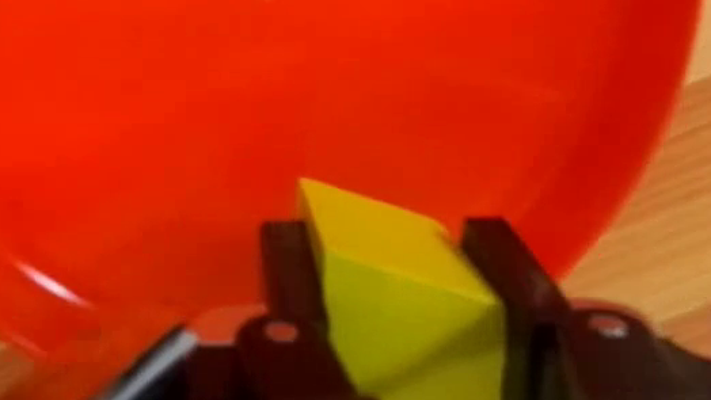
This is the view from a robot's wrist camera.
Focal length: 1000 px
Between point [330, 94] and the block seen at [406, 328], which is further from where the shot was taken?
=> point [330, 94]
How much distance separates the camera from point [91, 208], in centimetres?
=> 22.1
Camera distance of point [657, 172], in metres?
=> 0.259
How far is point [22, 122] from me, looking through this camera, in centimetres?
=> 21.2
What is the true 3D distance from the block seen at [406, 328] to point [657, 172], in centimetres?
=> 13.0
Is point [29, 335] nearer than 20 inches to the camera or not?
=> yes
